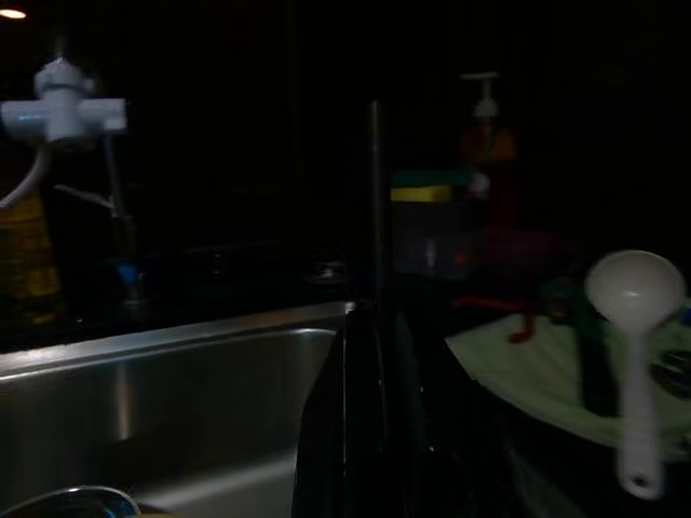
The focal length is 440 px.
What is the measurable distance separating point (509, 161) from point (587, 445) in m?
0.41

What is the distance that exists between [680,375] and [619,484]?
110 mm

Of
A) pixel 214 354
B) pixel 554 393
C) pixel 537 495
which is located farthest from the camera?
pixel 214 354

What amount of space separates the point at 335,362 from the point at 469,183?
0.58 meters

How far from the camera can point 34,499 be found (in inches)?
18.17

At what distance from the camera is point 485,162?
60.0cm

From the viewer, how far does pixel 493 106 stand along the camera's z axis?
59.1cm

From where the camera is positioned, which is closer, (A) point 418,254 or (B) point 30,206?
(B) point 30,206

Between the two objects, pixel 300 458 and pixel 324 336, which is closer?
pixel 300 458

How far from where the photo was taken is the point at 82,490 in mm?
466

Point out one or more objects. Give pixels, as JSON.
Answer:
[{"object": "thin black stick", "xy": [374, 206]}]

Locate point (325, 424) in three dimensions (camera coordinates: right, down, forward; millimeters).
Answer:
(-3, 27, 69)

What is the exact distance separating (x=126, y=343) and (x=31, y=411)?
0.11 meters

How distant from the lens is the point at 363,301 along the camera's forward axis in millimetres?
553

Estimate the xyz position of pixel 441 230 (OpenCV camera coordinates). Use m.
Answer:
(0.129, -0.030, 0.579)

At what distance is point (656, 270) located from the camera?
1.281ft

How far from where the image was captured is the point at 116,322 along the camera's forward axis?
506 millimetres

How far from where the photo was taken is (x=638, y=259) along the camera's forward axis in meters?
0.40
